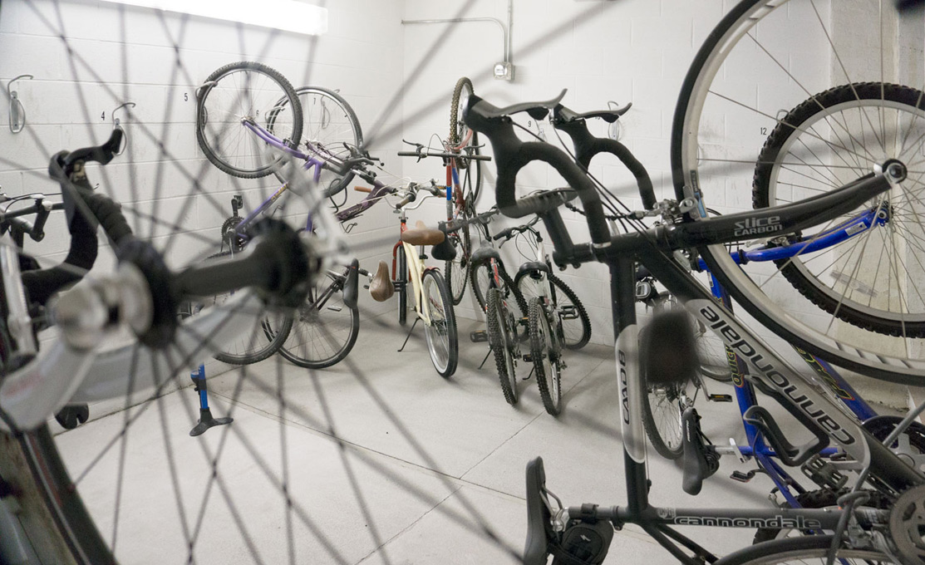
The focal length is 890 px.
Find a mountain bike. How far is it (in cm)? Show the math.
Pixel: (329, 172)
Edge pixels: (260, 64), (318, 366)
Size in the image = √((318 - 260)² + (366 - 64)²) = 308 px
True size ≈ 165.0 cm
Distance = focal length · true size / size in the image = 890 · 165.0 / 308 = 476.8 cm
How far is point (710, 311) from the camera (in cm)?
396.8
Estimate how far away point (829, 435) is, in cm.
398.7
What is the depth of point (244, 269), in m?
1.867
